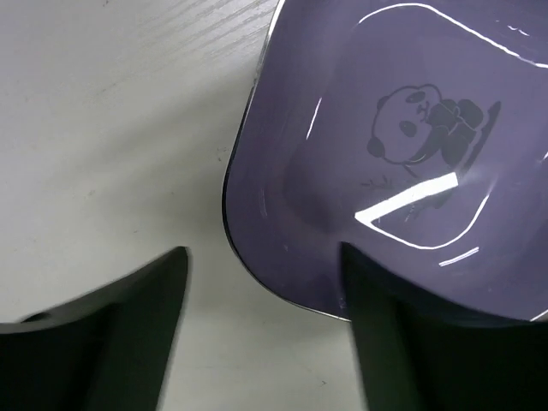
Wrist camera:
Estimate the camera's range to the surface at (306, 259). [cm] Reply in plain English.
Relative to the camera, the surface at (306, 259) sits at a depth of 15.9cm.
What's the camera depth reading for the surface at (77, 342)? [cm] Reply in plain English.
The picture puts the surface at (77, 342) at a depth of 6.4cm.
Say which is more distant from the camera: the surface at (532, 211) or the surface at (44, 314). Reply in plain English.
Checking the surface at (532, 211) against the surface at (44, 314), the farther from the camera turns out to be the surface at (532, 211).
